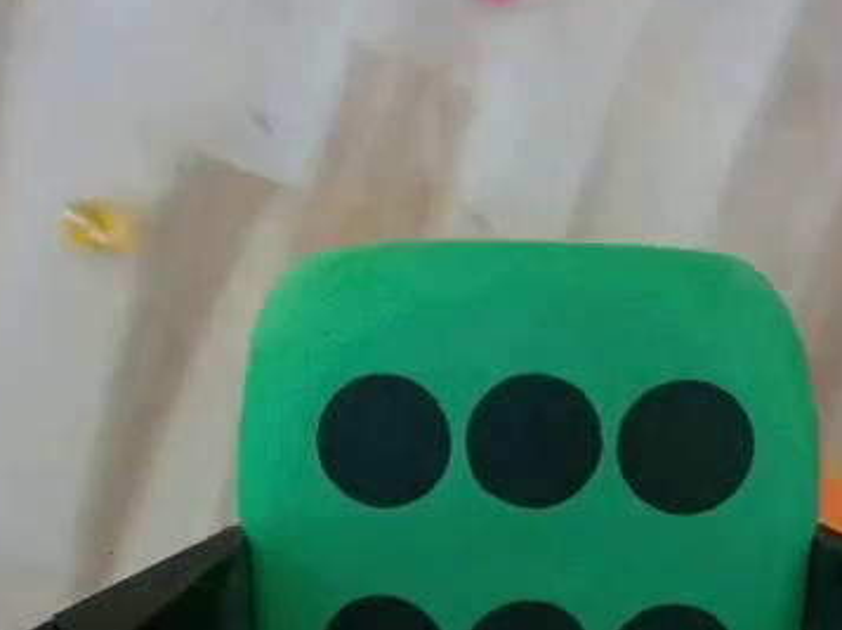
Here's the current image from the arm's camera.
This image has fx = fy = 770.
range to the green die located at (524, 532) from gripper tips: 14 millimeters
